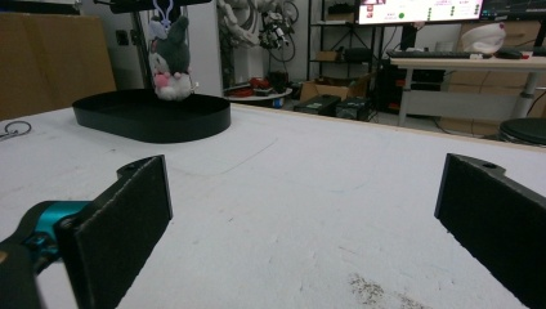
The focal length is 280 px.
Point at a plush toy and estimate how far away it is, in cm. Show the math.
Position in the image: (169, 49)
Endpoints: (168, 29), (173, 99)
Size in the image = √((173 - 168)² + (99 - 29)²) = 70 px
Real size ≈ 10.8 cm
Depth = focal length × real size / size in the image = 280 × 10.8 / 70 = 43.2 cm
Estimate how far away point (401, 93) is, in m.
2.609
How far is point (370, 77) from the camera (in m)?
2.695
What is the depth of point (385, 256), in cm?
17.8
